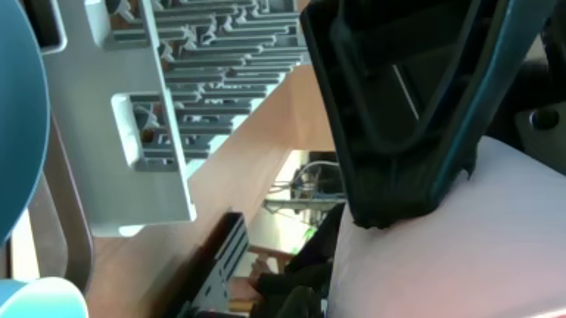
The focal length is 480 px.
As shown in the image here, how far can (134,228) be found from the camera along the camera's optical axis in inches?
16.53

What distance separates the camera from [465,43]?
0.304ft

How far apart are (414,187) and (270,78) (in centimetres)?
55.3

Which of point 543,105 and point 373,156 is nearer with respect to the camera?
point 373,156

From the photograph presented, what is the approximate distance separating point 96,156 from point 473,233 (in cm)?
35.3

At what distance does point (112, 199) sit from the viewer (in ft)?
1.285

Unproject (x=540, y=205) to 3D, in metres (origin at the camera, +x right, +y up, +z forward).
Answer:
(0.039, -0.007, 0.070)

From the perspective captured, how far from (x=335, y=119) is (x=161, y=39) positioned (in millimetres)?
428

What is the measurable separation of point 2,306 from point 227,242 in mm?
404

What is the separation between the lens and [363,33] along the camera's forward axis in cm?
12.8

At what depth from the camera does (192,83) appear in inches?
20.29

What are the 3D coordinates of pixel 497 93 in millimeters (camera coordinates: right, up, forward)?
(42, 13, 89)

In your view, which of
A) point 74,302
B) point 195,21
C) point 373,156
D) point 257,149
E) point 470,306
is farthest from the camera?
point 257,149

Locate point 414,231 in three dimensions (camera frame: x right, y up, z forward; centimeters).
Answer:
(2.1, -1.2, 7.6)

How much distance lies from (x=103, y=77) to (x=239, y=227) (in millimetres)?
369

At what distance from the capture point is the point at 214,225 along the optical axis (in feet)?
2.131

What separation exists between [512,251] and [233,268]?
0.624 meters

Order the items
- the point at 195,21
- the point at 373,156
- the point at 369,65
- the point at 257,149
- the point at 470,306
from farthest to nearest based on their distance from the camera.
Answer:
the point at 257,149 > the point at 195,21 > the point at 369,65 > the point at 373,156 > the point at 470,306

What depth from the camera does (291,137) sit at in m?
0.962

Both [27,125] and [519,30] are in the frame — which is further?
[27,125]

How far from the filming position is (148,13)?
0.319 metres

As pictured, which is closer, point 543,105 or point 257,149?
point 543,105

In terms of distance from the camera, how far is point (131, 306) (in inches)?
18.97
